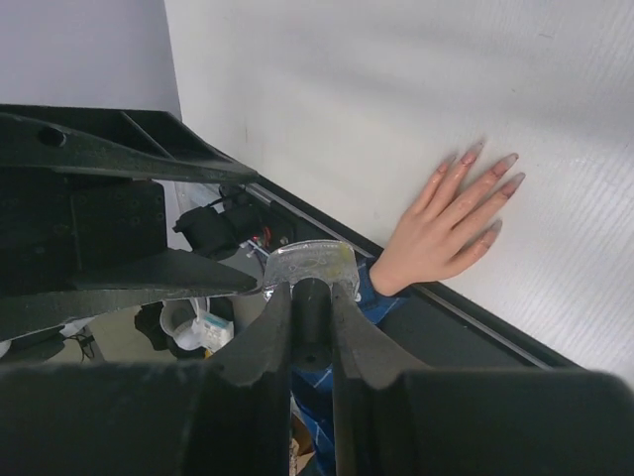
The distance from the camera to the nails at 474,147 is 36 cm.
Of the point at 27,169 and the point at 154,325, the one with the larger depth is the point at 154,325.
In camera coordinates, the point at 568,284 has a depth of 35 cm.
The range from the camera to the point at 148,347 is 273 cm.
The picture puts the point at 170,17 at a depth of 63 cm.
Weighing the point at 465,224 against the point at 581,172 for camera distance, the nearer is the point at 581,172.
